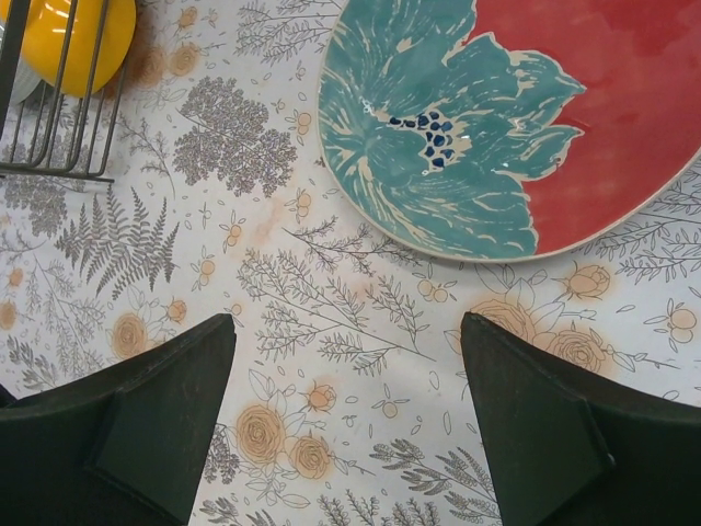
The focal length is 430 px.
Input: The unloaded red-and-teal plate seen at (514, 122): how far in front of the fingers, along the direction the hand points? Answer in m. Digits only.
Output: 0.134
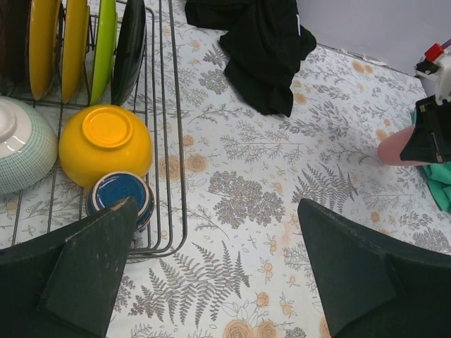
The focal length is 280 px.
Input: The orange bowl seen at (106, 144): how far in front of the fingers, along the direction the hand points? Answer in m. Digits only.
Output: 0.125
